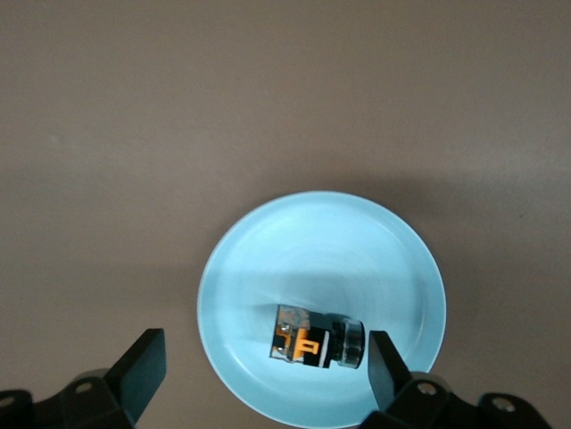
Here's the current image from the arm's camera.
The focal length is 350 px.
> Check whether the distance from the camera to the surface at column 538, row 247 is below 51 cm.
Yep
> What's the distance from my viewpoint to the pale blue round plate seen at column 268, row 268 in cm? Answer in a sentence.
Seen from the camera, the pale blue round plate seen at column 268, row 268 lies at a depth of 27.2 cm.
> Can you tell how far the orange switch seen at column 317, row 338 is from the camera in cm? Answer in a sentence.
From the lens, the orange switch seen at column 317, row 338 is about 24.6 cm away.
